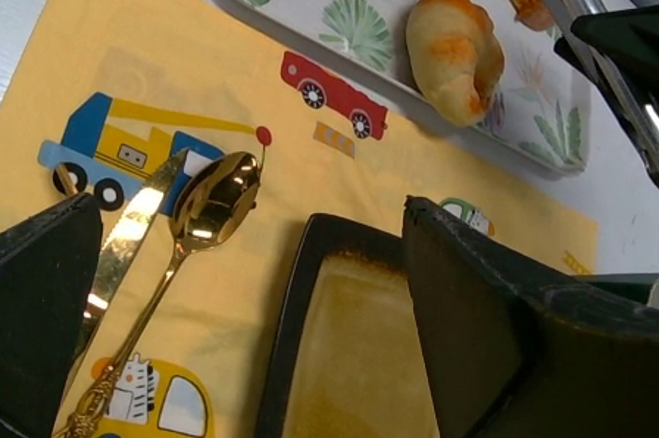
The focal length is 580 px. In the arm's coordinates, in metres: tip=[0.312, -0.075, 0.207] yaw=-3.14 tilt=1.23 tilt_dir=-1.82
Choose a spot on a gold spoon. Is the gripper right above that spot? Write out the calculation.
Gold spoon: at (216, 197)
Going straight down, the gripper lands at: (51, 252)
Gap right in the picture ~ 0.078 m
Gap up in the picture ~ 0.033 m
Picture right, in the arm's axes = (cos(yaw), sin(yaw)) = (cos(-3.14), sin(-3.14)) = (-1.000, -0.002)
Picture up, in the arm's axes = (-sin(yaw), cos(yaw)) = (0.002, -1.000)
Move = gap right * picture right + gap up * picture up = 0.078 * (-1.000, -0.002) + 0.033 * (0.002, -1.000) = (-0.078, -0.033) m
New position = tip + move = (0.312, -0.075) + (-0.078, -0.033) = (0.234, -0.108) m
Length of the move = sqrt((-0.078)**2 + (-0.033)**2) = 0.085 m
Lined up (within 0.02 m)? 0.085 >= 0.02, so no
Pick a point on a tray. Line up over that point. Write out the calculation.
Tray: at (347, 2)
Going straight down, the gripper lands at: (51, 252)
Gap right in the picture ~ 0.193 m
Gap up in the picture ~ 0.197 m
Picture right, in the arm's axes = (cos(yaw), sin(yaw)) = (cos(-3.14), sin(-3.14)) = (-1.000, -0.002)
Picture up, in the arm's axes = (-sin(yaw), cos(yaw)) = (0.002, -1.000)
Move = gap right * picture right + gap up * picture up = 0.193 * (-1.000, -0.002) + 0.197 * (0.002, -1.000) = (-0.193, -0.197) m
New position = tip + move = (0.312, -0.075) + (-0.193, -0.197) = (0.119, -0.272) m
Length of the move = sqrt((-0.193)**2 + (-0.197)**2) = 0.276 m
Lined up before the move (within 0.02 m)? 0.276 >= 0.02, so no
